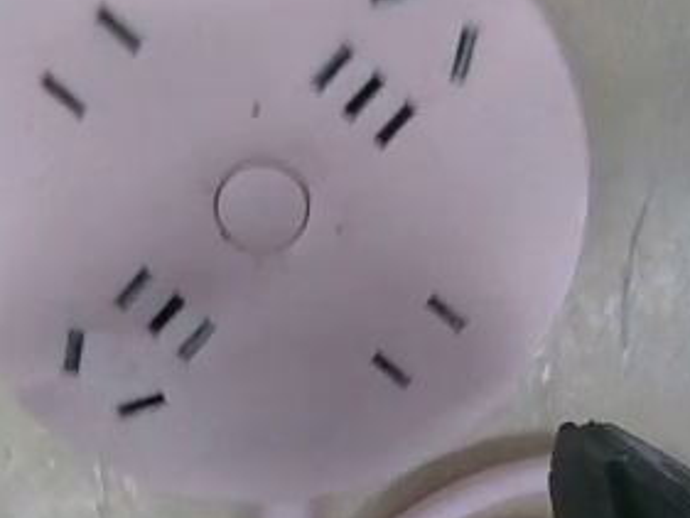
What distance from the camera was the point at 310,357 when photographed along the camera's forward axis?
168 mm

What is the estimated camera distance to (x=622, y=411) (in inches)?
8.14

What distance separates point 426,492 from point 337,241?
0.07m

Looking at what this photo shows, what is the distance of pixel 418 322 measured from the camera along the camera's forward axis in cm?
16.7

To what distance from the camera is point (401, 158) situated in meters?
0.16

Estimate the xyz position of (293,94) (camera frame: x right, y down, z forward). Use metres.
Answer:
(-0.008, -0.024, 0.155)

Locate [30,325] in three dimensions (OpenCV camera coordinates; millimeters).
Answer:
(-49, 10, 162)

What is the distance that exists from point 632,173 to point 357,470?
7.3 centimetres

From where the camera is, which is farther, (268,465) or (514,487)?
(514,487)

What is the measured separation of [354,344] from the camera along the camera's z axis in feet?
0.55

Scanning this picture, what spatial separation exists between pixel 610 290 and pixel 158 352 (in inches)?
3.40

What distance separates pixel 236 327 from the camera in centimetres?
16.5

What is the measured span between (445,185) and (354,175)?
0.046 ft

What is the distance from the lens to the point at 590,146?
0.19m

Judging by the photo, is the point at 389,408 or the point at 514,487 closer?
the point at 389,408

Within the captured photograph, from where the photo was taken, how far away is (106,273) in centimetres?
16.1

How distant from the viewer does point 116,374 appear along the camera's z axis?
0.542 feet

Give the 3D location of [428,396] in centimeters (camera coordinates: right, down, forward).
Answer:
(1.3, 2.2, 17.1)

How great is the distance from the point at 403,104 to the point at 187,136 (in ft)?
0.11

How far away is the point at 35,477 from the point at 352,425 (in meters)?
0.07
